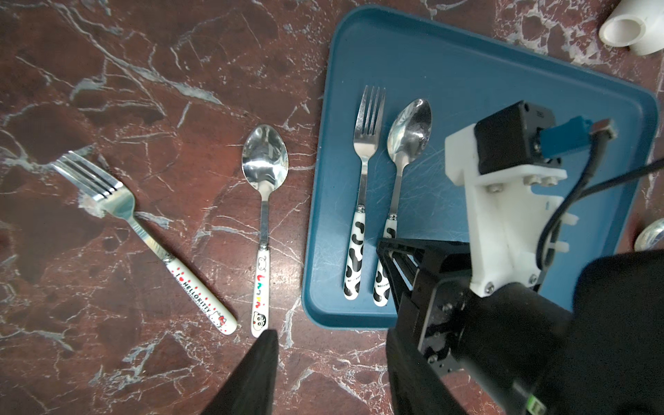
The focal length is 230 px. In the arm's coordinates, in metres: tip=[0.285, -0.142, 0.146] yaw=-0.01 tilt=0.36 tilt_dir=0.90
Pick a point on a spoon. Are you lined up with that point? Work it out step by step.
Spoon: pixel (264, 150)
Spot straight below the gripper: (299, 236)
Gap right in the picture ≈ -0.028 m
Gap up in the picture ≈ 0.074 m
Picture right, in the arm's axes = (cos(yaw), sin(yaw)) = (cos(-0.01), sin(-0.01)) = (1.000, -0.010)
Picture up, in the arm's axes = (-sin(yaw), cos(yaw)) = (0.010, 1.000)
Move = gap right * picture right + gap up * picture up = -0.028 * (1.000, -0.010) + 0.074 * (0.010, 1.000) = (-0.027, 0.074) m
New position = tip + move = (0.285, -0.142) + (-0.027, 0.074) = (0.258, -0.068) m
Distance to move = sqrt((-0.027)^2 + 0.074^2) = 0.079 m
Lined up (within 0.02 m)? 0.079 >= 0.02, so no
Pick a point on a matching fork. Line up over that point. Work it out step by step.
Matching fork: pixel (107, 191)
Spot straight below the gripper: (299, 236)
Gap right in the picture ≈ -0.148 m
Gap up in the picture ≈ 0.045 m
Picture right, in the arm's axes = (cos(yaw), sin(yaw)) = (cos(-0.01), sin(-0.01)) = (1.000, -0.010)
Picture up, in the arm's axes = (-sin(yaw), cos(yaw)) = (0.010, 1.000)
Move = gap right * picture right + gap up * picture up = -0.148 * (1.000, -0.010) + 0.045 * (0.010, 1.000) = (-0.148, 0.046) m
New position = tip + move = (0.285, -0.142) + (-0.148, 0.046) = (0.137, -0.096) m
Distance to move = sqrt((-0.148)^2 + 0.046^2) = 0.155 m
Already lined up (within 0.02 m)? 0.155 >= 0.02, so no
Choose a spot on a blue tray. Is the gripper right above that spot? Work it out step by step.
Blue tray: pixel (406, 54)
Spot straight below the gripper: (299, 236)
Gap right in the picture ≈ 0.096 m
Gap up in the picture ≈ 0.152 m
Picture right, in the arm's axes = (cos(yaw), sin(yaw)) = (cos(-0.01), sin(-0.01)) = (1.000, -0.010)
Picture up, in the arm's axes = (-sin(yaw), cos(yaw)) = (0.010, 1.000)
Move = gap right * picture right + gap up * picture up = 0.096 * (1.000, -0.010) + 0.152 * (0.010, 1.000) = (0.098, 0.151) m
New position = tip + move = (0.285, -0.142) + (0.098, 0.151) = (0.383, 0.009) m
Distance to move = sqrt(0.098^2 + 0.151^2) = 0.180 m
Lined up (within 0.02 m)? 0.180 >= 0.02, so no
